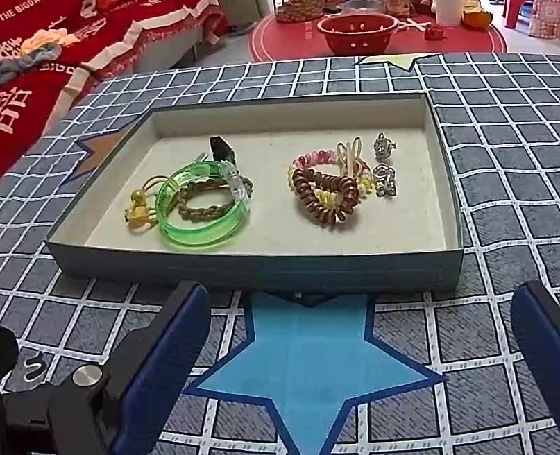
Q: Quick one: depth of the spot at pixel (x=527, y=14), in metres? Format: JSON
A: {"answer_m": 2.111}
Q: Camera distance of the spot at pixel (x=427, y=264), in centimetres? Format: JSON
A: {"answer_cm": 22.9}
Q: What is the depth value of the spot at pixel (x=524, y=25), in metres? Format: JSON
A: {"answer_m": 2.158}
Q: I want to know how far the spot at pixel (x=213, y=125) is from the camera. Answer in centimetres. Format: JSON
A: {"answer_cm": 43.1}
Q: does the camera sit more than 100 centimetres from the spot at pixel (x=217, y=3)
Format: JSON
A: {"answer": true}
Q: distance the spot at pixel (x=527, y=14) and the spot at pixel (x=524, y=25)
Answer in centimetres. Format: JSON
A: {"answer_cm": 7.4}
